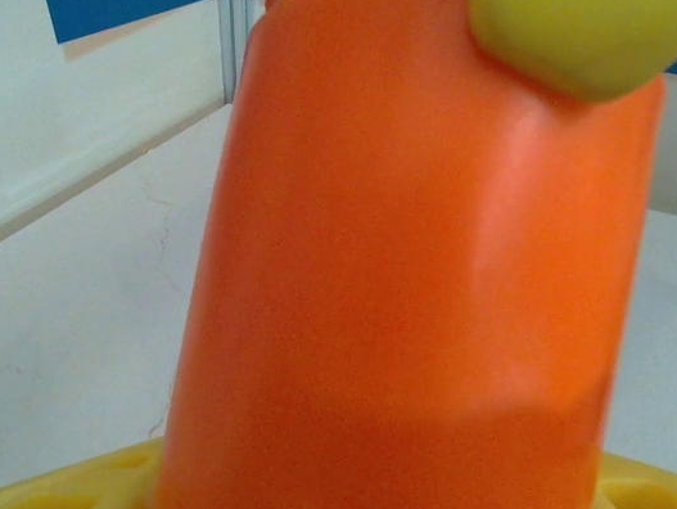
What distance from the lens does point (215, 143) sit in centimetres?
59.2

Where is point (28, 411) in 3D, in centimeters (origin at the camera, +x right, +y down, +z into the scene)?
(-18.7, 9.5, 29.8)

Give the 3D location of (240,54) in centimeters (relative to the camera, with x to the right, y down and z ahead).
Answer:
(-13.1, -26.8, 68.4)

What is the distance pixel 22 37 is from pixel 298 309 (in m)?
0.480

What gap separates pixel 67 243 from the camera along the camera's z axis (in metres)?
0.427

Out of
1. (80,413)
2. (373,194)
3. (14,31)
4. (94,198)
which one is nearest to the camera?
(373,194)

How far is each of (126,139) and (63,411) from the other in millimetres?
341

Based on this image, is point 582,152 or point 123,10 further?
point 123,10

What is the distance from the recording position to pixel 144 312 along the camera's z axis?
371mm

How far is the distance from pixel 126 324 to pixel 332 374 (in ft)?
1.153

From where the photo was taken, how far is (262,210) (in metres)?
0.049

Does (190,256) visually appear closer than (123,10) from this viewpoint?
Yes

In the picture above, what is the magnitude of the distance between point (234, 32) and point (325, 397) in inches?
27.68

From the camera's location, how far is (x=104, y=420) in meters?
0.298

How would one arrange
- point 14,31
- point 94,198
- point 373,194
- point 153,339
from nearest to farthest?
1. point 373,194
2. point 153,339
3. point 14,31
4. point 94,198

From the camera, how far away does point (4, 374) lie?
318 mm

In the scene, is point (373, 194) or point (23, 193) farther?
point (23, 193)

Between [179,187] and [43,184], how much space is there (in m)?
0.122

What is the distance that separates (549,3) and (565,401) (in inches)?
1.41

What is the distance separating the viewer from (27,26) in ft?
1.357

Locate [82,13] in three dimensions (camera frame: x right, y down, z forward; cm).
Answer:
(-23.2, -21.8, 46.0)

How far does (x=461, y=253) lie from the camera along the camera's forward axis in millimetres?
44

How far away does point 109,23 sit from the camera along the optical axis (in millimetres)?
493
